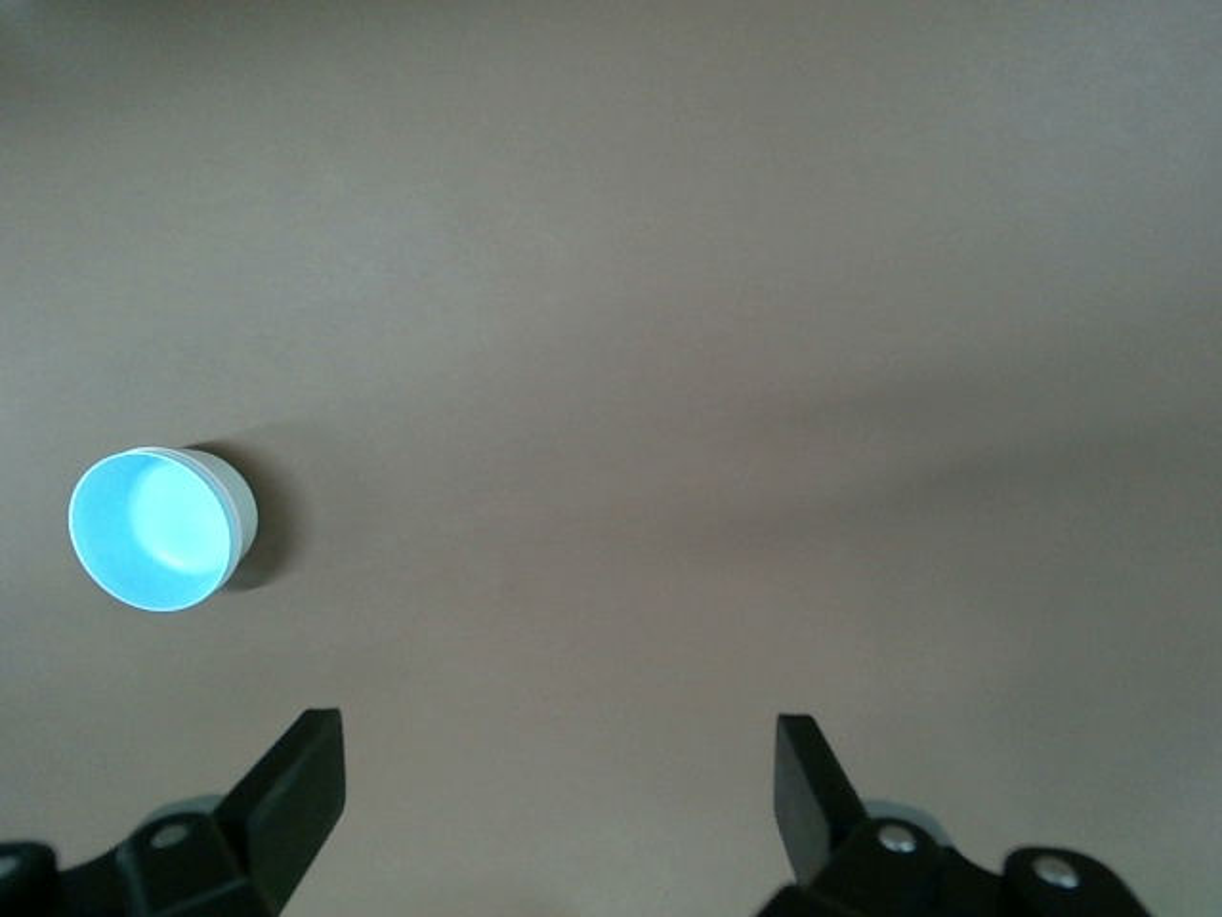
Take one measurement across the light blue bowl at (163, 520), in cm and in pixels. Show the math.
Actual size ≈ 12.8 cm
Edges: (69, 529), (254, 529)
Size in the image = 254 - 69 = 185 px
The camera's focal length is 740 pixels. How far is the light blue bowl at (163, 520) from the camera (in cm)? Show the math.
Depth = focal length * actual size / size in the image = 740 * 12.8 / 185 = 51.2 cm
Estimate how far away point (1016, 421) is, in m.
0.52
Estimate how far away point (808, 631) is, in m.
0.56
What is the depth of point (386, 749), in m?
0.61
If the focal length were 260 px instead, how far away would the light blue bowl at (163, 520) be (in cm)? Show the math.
Depth = focal length * actual size / size in the image = 260 * 12.8 / 185 = 18.0 cm
